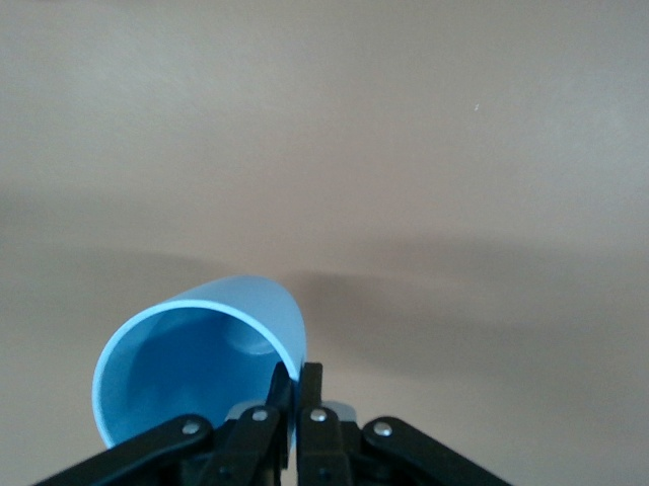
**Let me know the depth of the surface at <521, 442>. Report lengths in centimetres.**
35.6 cm

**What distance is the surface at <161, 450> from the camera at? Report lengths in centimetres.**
10.0 cm

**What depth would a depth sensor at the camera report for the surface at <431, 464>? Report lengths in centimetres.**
9.5 cm

